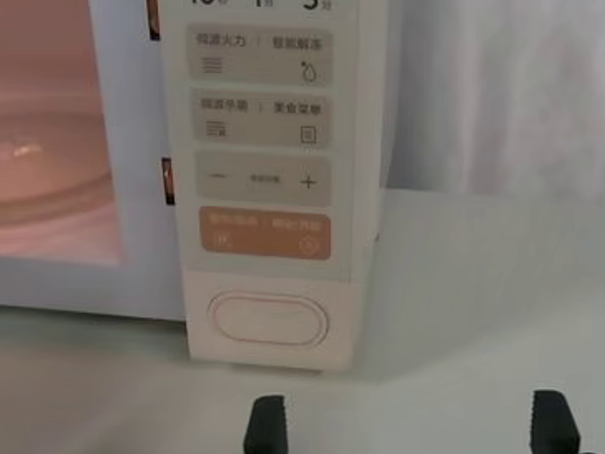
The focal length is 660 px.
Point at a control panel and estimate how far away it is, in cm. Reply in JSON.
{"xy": [270, 321], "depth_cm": 30.8}
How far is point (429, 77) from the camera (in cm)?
59.9
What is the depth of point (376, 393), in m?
0.33
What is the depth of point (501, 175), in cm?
63.1
